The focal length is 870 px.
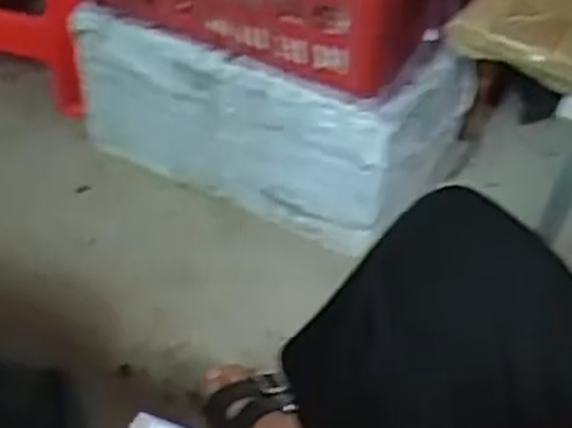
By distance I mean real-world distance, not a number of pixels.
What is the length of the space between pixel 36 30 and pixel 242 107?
35.4 centimetres

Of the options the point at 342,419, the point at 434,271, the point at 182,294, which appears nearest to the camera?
the point at 434,271

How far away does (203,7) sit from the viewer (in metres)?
1.033

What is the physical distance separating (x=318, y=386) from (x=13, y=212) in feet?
2.060

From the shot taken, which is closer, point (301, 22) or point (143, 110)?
point (301, 22)

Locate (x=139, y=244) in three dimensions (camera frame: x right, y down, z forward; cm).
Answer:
(-20.7, 4.3, 124.5)

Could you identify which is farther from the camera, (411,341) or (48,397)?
(48,397)

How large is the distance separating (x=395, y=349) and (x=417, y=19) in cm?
49.8

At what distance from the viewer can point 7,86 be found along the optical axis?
1332 mm

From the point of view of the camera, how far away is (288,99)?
1074 mm

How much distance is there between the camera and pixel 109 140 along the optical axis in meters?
1.269

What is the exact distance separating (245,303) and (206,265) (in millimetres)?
79

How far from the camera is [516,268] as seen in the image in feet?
1.898

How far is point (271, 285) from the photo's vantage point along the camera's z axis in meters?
1.215

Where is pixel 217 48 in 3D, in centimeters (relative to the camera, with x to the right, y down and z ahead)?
(-8.5, -20.8, 110.0)

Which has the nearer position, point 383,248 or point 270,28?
point 383,248

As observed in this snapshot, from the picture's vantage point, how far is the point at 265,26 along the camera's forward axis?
103.7 centimetres

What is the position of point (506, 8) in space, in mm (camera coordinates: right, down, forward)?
(163, -152, 642)

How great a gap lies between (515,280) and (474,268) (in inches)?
1.19

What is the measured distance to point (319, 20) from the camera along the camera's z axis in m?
0.983

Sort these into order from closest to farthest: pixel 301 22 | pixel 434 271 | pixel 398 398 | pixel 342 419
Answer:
1. pixel 434 271
2. pixel 398 398
3. pixel 342 419
4. pixel 301 22

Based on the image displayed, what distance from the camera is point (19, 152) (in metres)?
1.256

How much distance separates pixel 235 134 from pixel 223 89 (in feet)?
0.229
